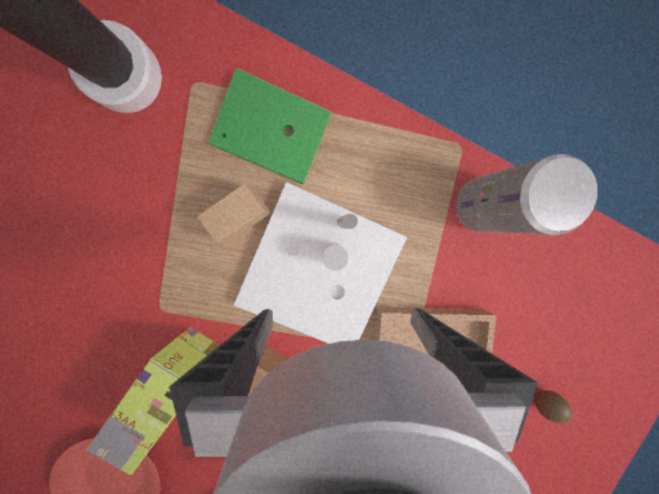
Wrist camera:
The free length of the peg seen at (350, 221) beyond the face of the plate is 2.6 inches.
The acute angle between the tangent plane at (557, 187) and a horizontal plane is 0 degrees.
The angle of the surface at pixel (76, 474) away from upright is 62 degrees.
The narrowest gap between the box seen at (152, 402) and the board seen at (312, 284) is 2.6 inches.
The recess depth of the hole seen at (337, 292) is 0.3 inches.
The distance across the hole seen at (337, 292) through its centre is 0.8 inches.
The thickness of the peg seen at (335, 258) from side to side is 1.1 inches.
